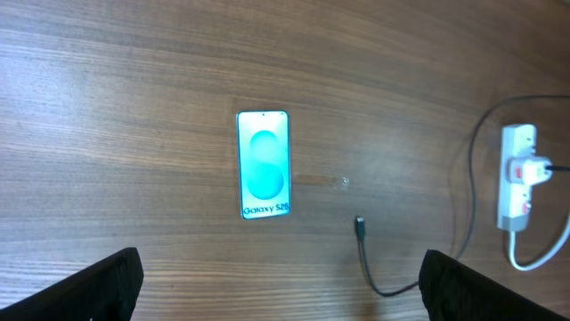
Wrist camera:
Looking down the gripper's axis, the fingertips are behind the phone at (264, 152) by 28.3 centimetres.
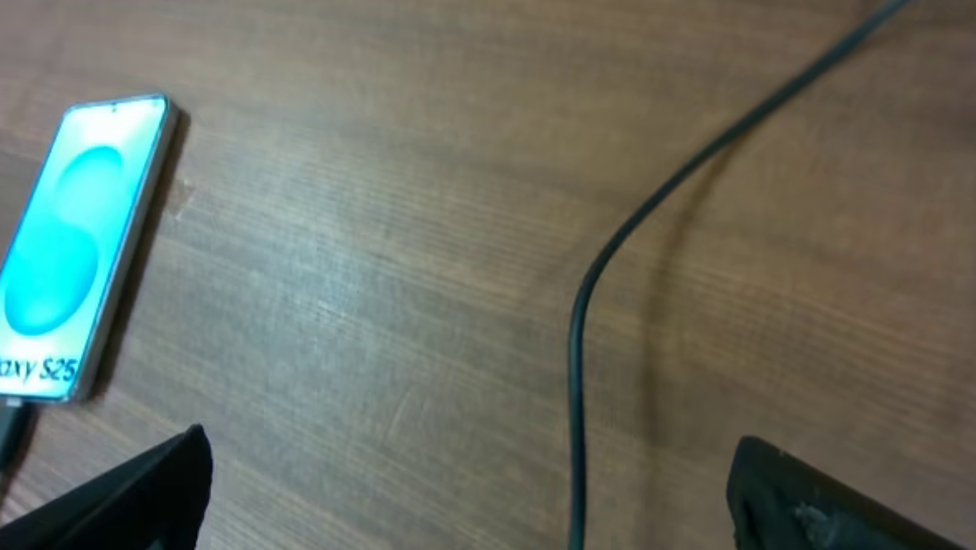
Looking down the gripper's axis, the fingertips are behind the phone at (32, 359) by 11.0 centimetres.
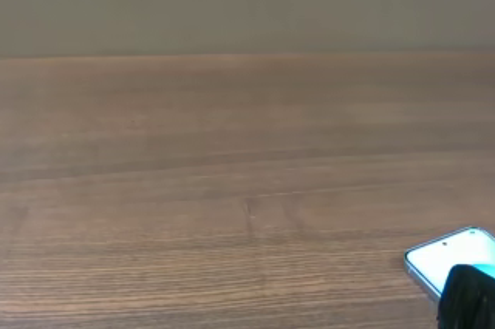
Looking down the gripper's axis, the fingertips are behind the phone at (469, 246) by 18.8 centimetres.
